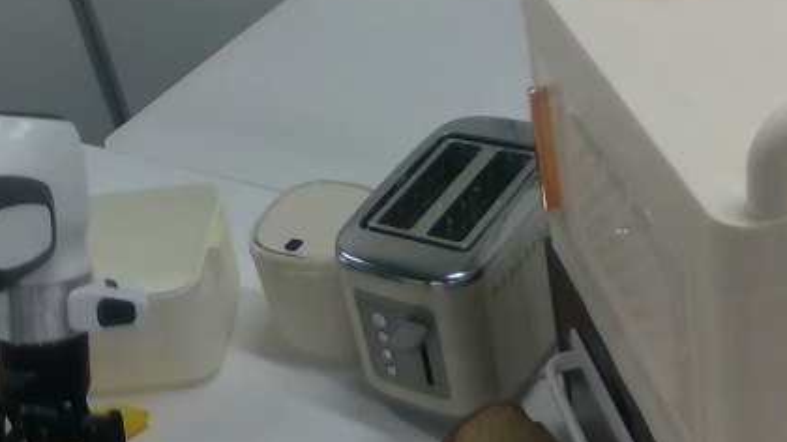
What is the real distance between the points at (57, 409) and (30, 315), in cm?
9.0
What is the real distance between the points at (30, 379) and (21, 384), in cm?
1.0
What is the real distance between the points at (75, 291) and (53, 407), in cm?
10.4
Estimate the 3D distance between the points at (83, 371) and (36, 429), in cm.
6.5
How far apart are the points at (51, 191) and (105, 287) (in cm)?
9.9
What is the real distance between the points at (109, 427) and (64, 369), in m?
0.06
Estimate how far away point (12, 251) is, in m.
0.83
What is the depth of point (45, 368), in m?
0.91
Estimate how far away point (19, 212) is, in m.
0.83
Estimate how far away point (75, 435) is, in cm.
93.1
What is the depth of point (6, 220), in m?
0.82
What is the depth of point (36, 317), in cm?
89.5
